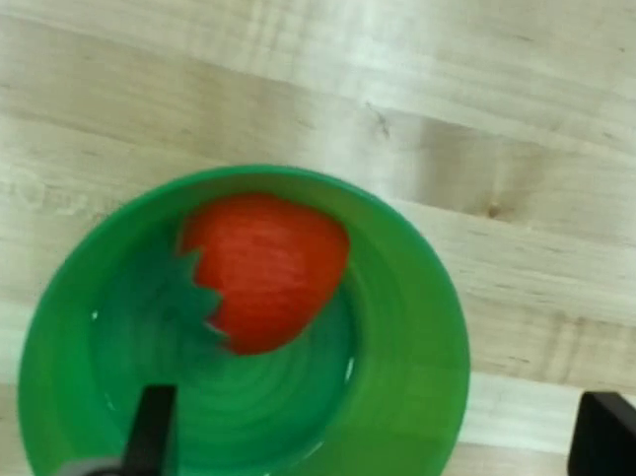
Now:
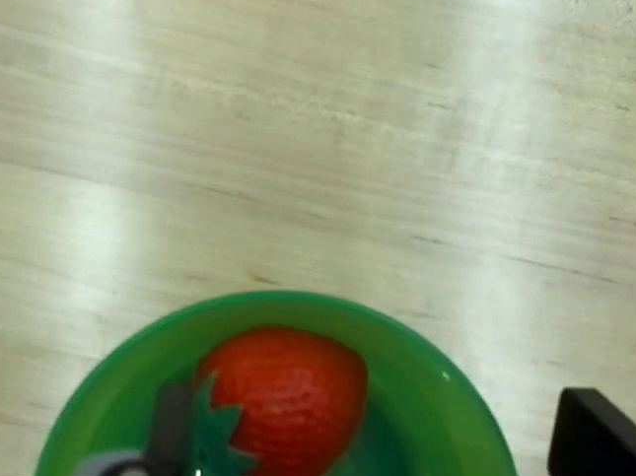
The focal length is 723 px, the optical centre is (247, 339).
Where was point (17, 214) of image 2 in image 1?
out of view
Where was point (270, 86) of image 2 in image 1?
out of view
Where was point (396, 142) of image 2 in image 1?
out of view
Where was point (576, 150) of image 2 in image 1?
out of view
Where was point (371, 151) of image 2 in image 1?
out of view
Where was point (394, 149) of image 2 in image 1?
out of view
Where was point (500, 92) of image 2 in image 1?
out of view
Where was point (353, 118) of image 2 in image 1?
out of view
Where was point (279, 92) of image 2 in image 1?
out of view
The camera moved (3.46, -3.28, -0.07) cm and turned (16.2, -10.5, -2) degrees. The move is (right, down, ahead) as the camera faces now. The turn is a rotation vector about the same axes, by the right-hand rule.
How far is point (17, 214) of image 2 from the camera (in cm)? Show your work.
Same point in image 1: out of view, so can't triangulate
Depth ~ 22.0 cm
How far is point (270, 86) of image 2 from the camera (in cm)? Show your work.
Same point in image 1: out of view, so can't triangulate
Depth ~ 21.9 cm
